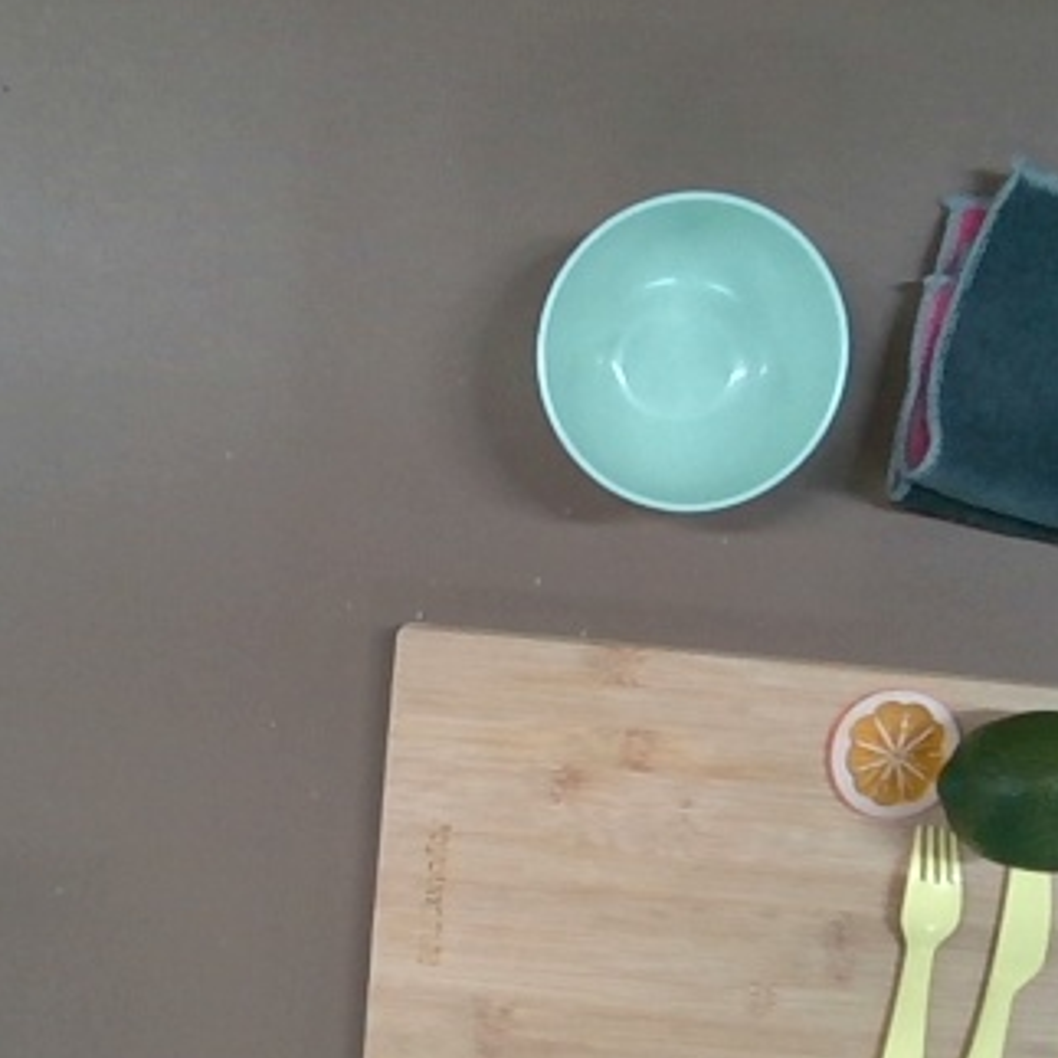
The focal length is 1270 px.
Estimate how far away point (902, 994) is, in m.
0.57
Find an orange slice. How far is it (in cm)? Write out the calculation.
Pixel: (889, 751)
Endpoints: (866, 814), (912, 691)
Size in pixels = √((912 - 866)² + (814 - 691)²) = 131 px
Physical size ≈ 5.7 cm
Depth = focal length · physical size / size in pixels = 1270 · 5.7 / 131 = 55.3 cm
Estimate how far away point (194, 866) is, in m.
0.59
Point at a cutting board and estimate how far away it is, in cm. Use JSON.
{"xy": [640, 915], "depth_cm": 57.1}
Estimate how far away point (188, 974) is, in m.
0.60
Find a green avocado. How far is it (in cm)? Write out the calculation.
Pixel: (1046, 791)
Endpoints: (1053, 712), (1053, 869)
Size in pixels = 869 - 712 = 157 px
Physical size ≈ 6.3 cm
Depth = focal length · physical size / size in pixels = 1270 · 6.3 / 157 = 51.0 cm
